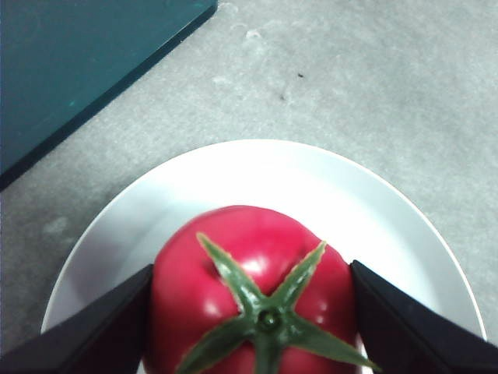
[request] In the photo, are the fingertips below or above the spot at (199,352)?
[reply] above
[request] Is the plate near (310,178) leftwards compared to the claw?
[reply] no
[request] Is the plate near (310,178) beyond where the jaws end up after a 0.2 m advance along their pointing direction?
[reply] no
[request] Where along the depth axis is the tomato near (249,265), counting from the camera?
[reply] 0.116 m
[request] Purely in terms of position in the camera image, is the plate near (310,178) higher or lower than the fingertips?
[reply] higher
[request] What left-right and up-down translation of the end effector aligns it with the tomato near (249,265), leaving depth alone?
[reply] 0.003 m left, 0.006 m up
